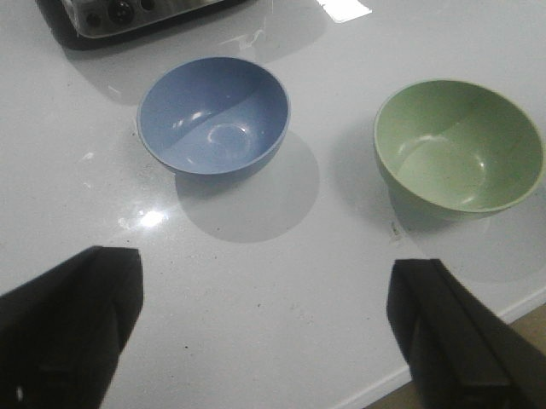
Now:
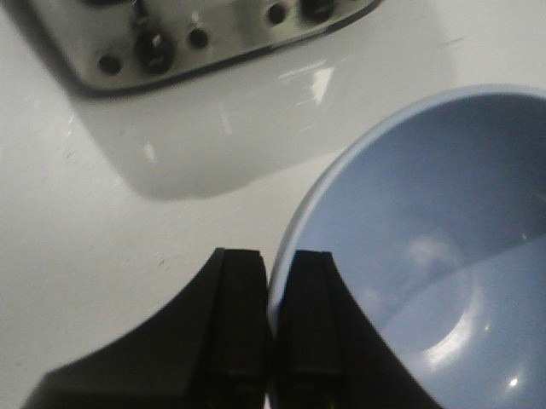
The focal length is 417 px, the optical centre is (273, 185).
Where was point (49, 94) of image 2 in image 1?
[55, 55]
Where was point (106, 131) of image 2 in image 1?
[92, 72]
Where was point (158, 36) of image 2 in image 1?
[124, 2]
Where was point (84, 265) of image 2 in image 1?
[76, 142]
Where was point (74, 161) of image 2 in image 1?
[71, 89]
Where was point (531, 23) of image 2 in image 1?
out of view
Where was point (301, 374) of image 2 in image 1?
out of view
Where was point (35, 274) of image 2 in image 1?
[43, 150]
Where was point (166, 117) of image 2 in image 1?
[132, 61]
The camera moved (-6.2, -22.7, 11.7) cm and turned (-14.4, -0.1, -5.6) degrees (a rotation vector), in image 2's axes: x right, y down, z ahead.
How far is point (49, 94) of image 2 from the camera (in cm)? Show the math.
Match in image 1: (55, 55)
Lens distortion: small
With the camera's turn undone = (55, 55) rotated by (14.4, 0.1, 5.6) degrees = (49, -97)
Shift in y = -97 - 94 = -191 px
Pixels from centre = -97 - 185 = -282 px
Depth = (focal length * move down - pixels from centre * move ahead) / shift = (417 * (-22.7) - (-282) * 11.7) / (-191) = (-9465.9 - (-3299.4)) / (-191) = -6166.5 / (-191) = 32.3 cm
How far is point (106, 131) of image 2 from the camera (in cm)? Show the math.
Match in image 1: (92, 72)
Lens distortion: small
With the camera's turn undone = (92, 72) rotated by (14.4, 0.1, 5.6) degrees = (91, -71)
Shift in y = -71 - 131 = -202 px
Pixels from centre = -71 - 185 = -256 px
Depth = (focal length * move down - pixels from centre * move ahead) / shift = (417 * (-22.7) - (-256) * 11.7) / (-202) = (-9465.9 - (-2995.2)) / (-202) = -6470.7 / (-202) = 32.0 cm
